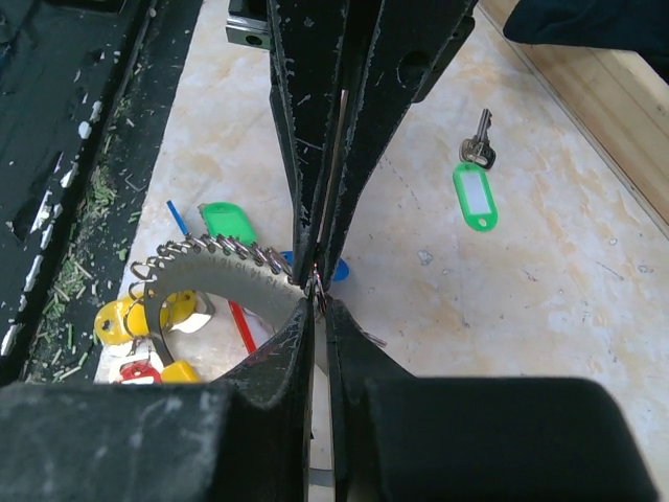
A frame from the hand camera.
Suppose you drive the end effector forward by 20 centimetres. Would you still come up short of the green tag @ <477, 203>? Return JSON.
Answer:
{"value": false}
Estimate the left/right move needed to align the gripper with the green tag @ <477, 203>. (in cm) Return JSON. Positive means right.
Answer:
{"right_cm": 9.4}
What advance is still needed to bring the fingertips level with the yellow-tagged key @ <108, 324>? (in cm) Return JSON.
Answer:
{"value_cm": 2.2}
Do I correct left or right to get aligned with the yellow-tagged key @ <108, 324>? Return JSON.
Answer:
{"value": "left"}
